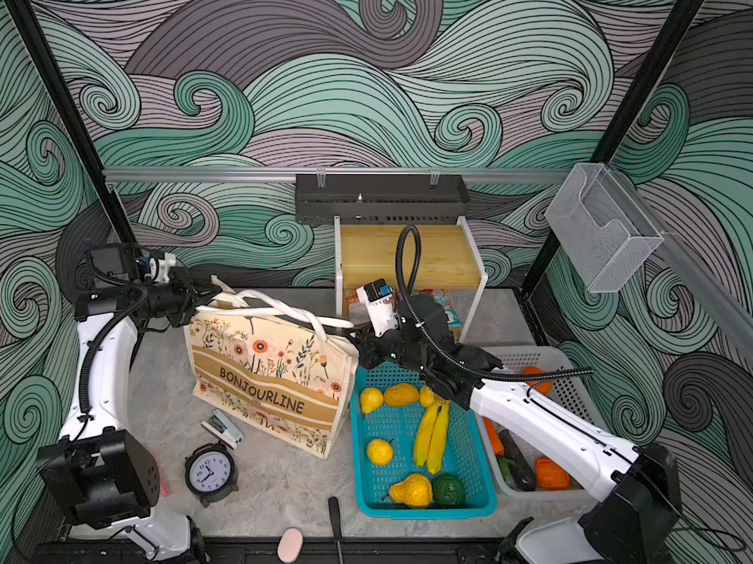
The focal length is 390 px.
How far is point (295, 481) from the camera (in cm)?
85.9
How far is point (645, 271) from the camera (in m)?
0.831
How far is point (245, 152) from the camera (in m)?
0.951
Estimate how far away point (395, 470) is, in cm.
87.6
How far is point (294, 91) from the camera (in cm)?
84.3
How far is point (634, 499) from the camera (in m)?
0.396
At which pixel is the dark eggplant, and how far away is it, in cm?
(517, 474), 83.3 cm
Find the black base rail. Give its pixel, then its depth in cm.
(229, 563), 76.0 cm
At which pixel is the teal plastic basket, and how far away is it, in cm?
(417, 461), 85.4 cm
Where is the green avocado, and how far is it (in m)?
(447, 490), 0.797 m
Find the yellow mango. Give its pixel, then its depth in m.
(396, 395), 0.941 m
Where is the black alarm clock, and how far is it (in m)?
(210, 469), 0.852 m
